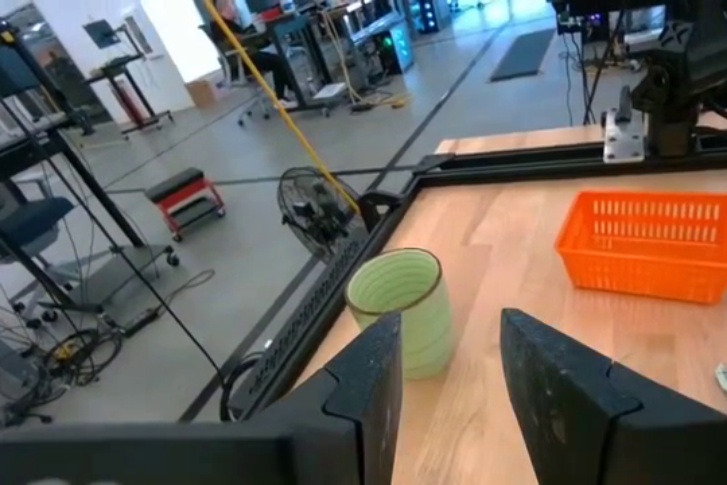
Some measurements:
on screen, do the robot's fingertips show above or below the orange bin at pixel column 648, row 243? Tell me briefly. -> In the image, the robot's fingertips are below the orange bin at pixel column 648, row 243.
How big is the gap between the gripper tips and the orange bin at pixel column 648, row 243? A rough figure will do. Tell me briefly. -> The gap is 440 mm.
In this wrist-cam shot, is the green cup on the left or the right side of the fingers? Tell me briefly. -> Hmm, left.
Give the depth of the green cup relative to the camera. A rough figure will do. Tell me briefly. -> It's 407 mm away.
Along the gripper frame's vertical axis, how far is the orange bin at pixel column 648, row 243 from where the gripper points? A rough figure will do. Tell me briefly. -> Move 101 mm down.
